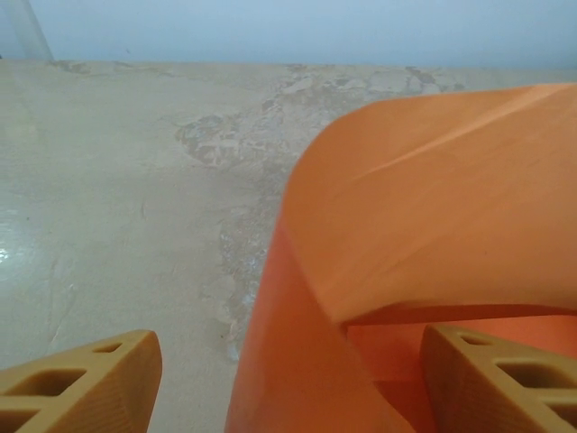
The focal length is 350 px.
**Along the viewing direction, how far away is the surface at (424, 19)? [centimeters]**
Somewhere near 50.4 centimeters.

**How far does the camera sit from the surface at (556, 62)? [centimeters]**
Maybe 60.0 centimeters.

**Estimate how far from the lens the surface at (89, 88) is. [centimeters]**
I'd say 39.5 centimeters.

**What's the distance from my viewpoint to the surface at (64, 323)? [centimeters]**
I'd estimate 23.3 centimeters.

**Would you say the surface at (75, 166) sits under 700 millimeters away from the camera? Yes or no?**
yes

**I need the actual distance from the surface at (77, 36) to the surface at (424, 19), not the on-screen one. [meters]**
Estimated: 0.479 meters.

